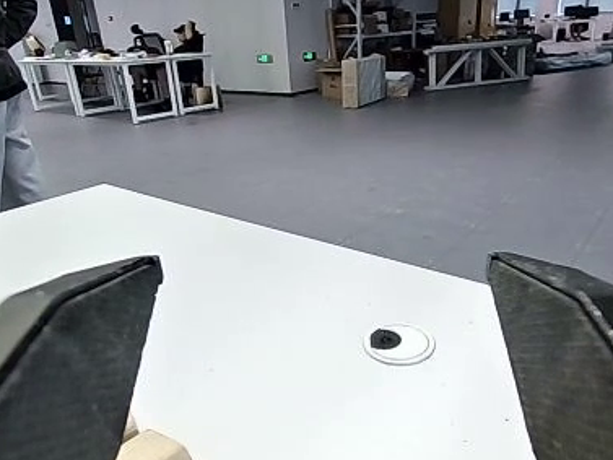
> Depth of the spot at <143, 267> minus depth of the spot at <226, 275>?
About -456 millimetres.
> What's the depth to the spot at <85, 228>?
About 726 millimetres.
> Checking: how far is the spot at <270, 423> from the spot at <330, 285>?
About 199 millimetres.
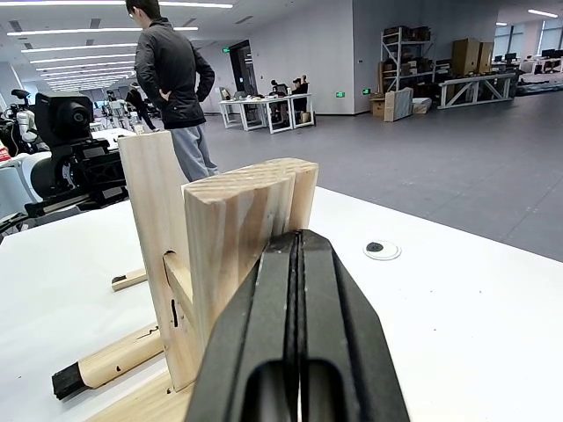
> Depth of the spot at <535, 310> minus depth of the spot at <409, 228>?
About -186 millimetres.
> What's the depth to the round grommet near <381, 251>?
About 432 millimetres.
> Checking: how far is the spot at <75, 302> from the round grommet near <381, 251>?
About 487 millimetres.
